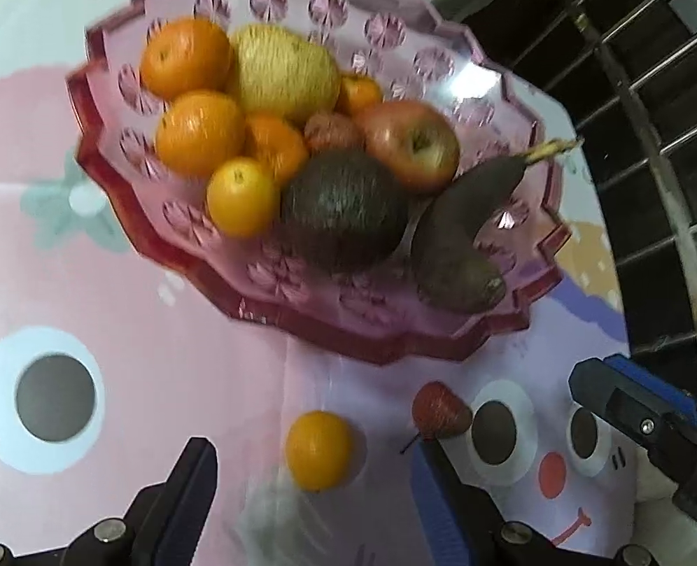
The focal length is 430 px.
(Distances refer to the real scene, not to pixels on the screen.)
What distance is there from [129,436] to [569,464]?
28.8 centimetres

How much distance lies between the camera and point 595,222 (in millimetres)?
384

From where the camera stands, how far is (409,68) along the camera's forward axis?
28.5cm

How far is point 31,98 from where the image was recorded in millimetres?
197

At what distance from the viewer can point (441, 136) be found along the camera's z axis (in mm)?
225

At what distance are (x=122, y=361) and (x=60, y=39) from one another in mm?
239

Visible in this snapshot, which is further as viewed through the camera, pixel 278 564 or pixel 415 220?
pixel 415 220

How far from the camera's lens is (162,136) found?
16.3 centimetres

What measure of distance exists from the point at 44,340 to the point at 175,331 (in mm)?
65

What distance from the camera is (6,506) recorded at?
0.13 m

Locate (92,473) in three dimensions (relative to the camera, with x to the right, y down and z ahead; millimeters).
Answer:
(-113, 81, 152)

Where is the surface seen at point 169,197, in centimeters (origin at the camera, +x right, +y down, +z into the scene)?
(-7.4, -3.8, 16.8)

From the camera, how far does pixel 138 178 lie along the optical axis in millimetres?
150

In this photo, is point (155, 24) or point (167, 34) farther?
point (155, 24)

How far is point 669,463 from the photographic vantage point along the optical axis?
0.10 meters

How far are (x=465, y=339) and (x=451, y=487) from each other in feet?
0.28

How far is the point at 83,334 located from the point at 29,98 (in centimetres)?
16.3

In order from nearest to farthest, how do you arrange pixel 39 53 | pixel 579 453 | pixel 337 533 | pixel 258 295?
pixel 258 295 → pixel 337 533 → pixel 39 53 → pixel 579 453

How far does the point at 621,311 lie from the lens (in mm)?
355

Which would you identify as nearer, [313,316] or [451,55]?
[313,316]

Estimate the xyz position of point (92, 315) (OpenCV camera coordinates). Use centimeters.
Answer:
(-12.0, 1.2, 17.7)

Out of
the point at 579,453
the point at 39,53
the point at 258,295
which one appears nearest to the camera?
the point at 258,295

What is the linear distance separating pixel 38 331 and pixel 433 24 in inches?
12.45
